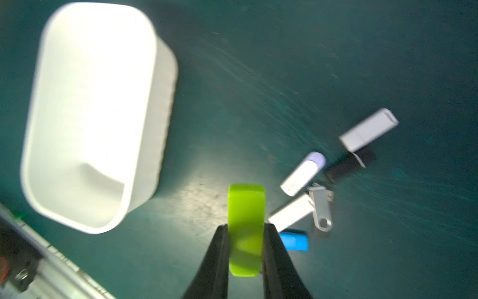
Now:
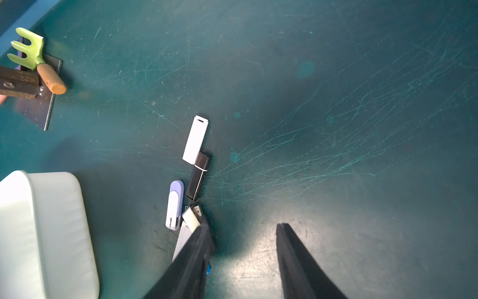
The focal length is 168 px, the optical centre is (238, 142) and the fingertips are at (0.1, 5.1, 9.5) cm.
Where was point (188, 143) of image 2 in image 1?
[357, 128]
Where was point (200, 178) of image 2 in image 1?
[352, 169]
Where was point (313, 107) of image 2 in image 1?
out of view
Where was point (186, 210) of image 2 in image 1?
[316, 187]
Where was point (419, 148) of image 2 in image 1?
out of view
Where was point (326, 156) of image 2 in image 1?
out of view
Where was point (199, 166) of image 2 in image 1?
[360, 159]
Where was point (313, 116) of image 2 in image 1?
out of view
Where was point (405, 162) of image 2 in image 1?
out of view
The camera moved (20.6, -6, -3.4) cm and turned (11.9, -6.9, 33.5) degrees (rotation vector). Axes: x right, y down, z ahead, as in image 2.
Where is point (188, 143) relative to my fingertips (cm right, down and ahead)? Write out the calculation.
Match in image 1: (357, 128)
Lens distortion: small
Without the rotation = (357, 128) rotated by (-11.9, 6.9, -33.5) degrees = (364, 89)
Disparity in x = 364 − 188 = 176 px
Pixels from centre = 364 − 238 = 126 px
Depth = (focal length × move right − pixels from centre × move ahead) ÷ disparity = (168 × 20.6 − 126 × (-3.4)) ÷ 176 = (3460.8 − (-428.4)) ÷ 176 = 3889.2 ÷ 176 = 22.1 cm
Right of the camera = (x − centre x) × depth ÷ focal length = (188 − 238) × 22.1 ÷ 168 = -6.6 cm
Down from the camera = (y − centre y) × depth ÷ focal length = (143 − 142) × 22.1 ÷ 168 = 0.1 cm
From the fingertips = (right, down, depth) − fingertips = (-6.6, 0.1, 22.1) − (0.1, 5.1, 9.5) = (-6.7, -5.0, 12.6) cm
Would closing now pinch that exact spot? no
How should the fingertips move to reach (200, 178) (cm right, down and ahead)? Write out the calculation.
Match in image 1: (352, 169)
Lens distortion: small
Without the rotation = (352, 169) rotated by (-11.9, 6.9, -33.5) degrees = (391, 126)
Disparity in x = 391 − 200 = 191 px
Pixels from centre = 391 − 238 = 153 px
Depth = (focal length × move right − pixels from centre × move ahead) ÷ disparity = (168 × 20.6 − 153 × (-3.4)) ÷ 191 = (3460.8 − (-520.2)) ÷ 191 = 3981 ÷ 191 = 20.8 cm
Right of the camera ≈ -4.7 cm
Down from the camera ≈ 4.1 cm
From the fingertips = (right, down, depth) − fingertips = (-4.7, 4.1, 20.8) − (0.1, 5.1, 9.5) = (-4.8, -1.0, 11.3) cm
Would closing now pinch that exact spot? no
